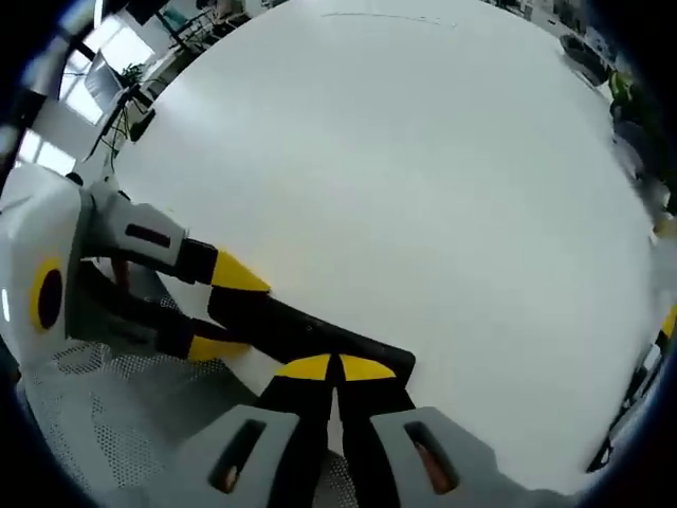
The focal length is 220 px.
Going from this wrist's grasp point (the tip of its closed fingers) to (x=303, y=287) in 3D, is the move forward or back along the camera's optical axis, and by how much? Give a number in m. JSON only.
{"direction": "forward", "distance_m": 0.028}

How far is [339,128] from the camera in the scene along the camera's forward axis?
6.99 inches

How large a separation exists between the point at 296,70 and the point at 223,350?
1.071ft

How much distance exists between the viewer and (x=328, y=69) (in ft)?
0.673

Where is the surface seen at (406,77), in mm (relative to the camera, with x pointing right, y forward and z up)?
(76, 175, 192)

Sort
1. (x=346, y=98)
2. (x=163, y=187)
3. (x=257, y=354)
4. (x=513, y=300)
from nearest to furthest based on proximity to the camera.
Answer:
(x=513, y=300), (x=257, y=354), (x=346, y=98), (x=163, y=187)

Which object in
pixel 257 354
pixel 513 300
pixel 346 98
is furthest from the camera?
pixel 346 98

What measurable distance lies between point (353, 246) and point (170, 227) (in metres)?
0.116

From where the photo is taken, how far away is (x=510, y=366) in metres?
0.106

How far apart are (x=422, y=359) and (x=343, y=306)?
0.211 ft

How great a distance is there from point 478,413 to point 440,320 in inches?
3.24

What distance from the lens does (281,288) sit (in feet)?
0.521

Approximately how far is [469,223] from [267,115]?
0.228 meters

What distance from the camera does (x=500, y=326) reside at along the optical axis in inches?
4.56

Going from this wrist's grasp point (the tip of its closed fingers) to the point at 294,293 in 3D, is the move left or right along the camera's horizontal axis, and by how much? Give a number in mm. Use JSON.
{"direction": "left", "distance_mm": 41}

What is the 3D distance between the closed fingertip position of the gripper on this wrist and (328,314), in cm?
2.9

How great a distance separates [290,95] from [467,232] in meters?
0.233

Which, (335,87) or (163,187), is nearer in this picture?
(335,87)

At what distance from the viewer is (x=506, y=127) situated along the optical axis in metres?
0.138

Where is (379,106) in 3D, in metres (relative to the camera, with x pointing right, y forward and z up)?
(0.041, 0.173, 0.140)

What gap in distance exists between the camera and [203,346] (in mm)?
111

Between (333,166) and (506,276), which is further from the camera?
(333,166)

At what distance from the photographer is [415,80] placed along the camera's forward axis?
0.171m

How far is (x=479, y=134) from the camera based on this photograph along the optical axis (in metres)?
0.144

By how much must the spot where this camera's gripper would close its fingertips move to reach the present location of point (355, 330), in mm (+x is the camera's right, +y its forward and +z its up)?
(2, 13, 6)

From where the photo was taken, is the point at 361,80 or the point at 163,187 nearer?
the point at 361,80

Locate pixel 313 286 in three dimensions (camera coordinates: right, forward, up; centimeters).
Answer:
(-1.5, 15.4, -2.1)
